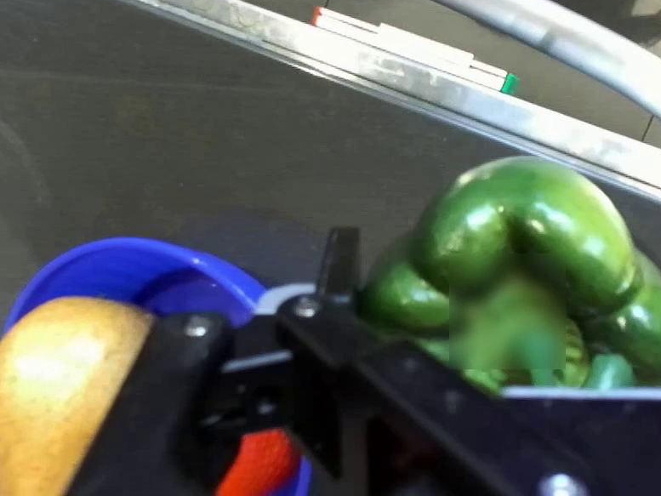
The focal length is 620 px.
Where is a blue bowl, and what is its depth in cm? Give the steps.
Position in the image: (128, 262)
Opposite edges: (26, 285), (256, 280)
Apparent size = √((256 - 26)² + (285 - 280)²) = 230 px
Real size ≈ 8.9 cm
Distance from the camera = focal length × real size / apparent size = 620 × 8.9 / 230 = 24.0 cm
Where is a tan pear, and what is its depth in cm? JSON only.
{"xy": [60, 385], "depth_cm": 21.6}
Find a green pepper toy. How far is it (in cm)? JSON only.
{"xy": [523, 215], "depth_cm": 13.8}
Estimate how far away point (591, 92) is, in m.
1.05
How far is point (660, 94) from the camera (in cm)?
29.4
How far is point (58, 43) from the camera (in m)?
0.28
